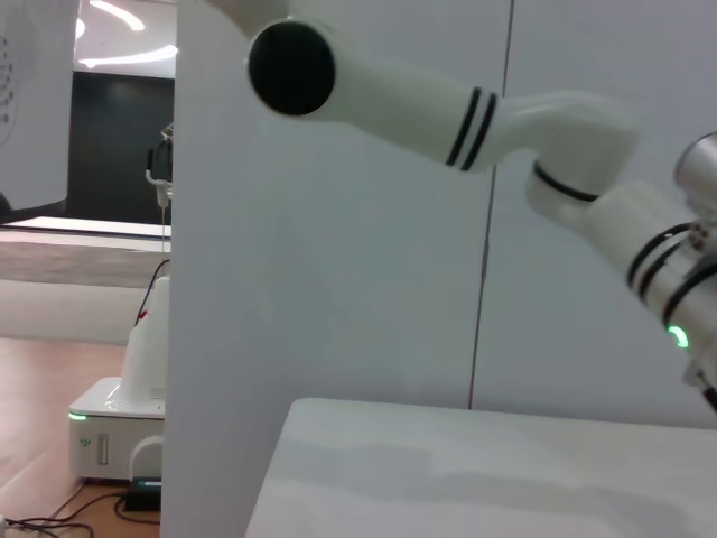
1. Quick one: depth of the surface at 235,263? [cm]
84.3 centimetres.
2. How much farther than the surface at 197,333 is the surface at 87,492 from the camera? [cm]
128.6 centimetres.
3. What's the range from the camera to the surface at 150,504? [cm]
207.7 centimetres.
4. Which of these is closer to the viewer: the surface at 633,101 or the surface at 103,20?
The surface at 633,101.
5. From the camera, how far is the surface at 203,63? [cm]
80.6 centimetres.
6. Straight-line distance, the surface at 150,504 to the surface at 197,333? [cm]
144.0 centimetres.
7. How far off is the surface at 633,101 from the surface at 103,20? [cm]
593.6 centimetres.
